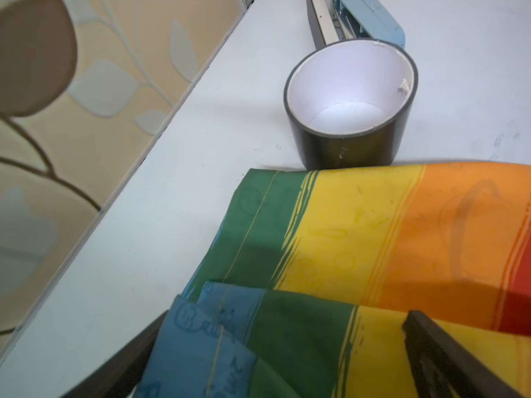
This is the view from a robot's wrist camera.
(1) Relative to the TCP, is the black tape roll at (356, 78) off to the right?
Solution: yep
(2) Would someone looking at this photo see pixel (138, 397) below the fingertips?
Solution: yep
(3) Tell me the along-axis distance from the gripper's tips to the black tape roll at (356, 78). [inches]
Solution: 5.6
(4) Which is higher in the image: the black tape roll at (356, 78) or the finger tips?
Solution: the black tape roll at (356, 78)
